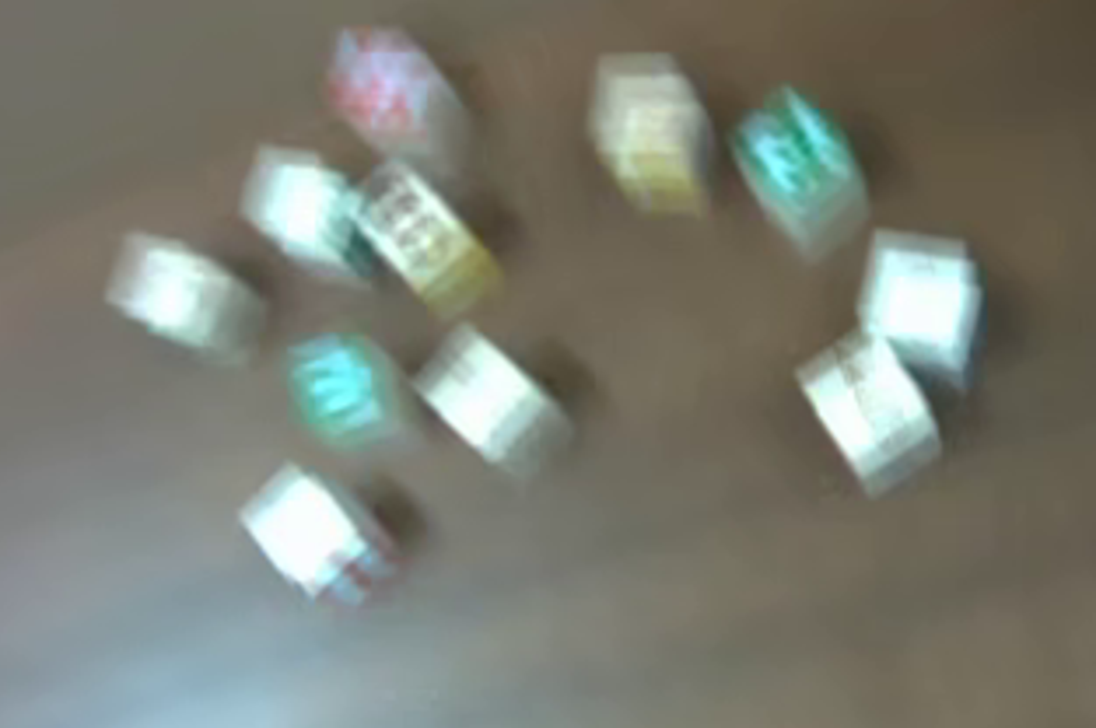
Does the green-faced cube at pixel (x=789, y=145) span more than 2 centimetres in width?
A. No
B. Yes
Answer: B
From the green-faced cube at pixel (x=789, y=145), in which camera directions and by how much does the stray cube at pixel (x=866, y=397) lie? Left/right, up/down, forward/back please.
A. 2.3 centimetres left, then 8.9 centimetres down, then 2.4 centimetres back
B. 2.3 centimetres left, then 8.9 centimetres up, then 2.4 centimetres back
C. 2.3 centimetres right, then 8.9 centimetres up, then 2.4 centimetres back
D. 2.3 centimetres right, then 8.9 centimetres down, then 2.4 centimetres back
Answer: D
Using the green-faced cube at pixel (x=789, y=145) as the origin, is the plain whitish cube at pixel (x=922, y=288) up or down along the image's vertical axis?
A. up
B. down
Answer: B
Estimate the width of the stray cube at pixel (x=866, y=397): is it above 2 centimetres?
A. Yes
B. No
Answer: A
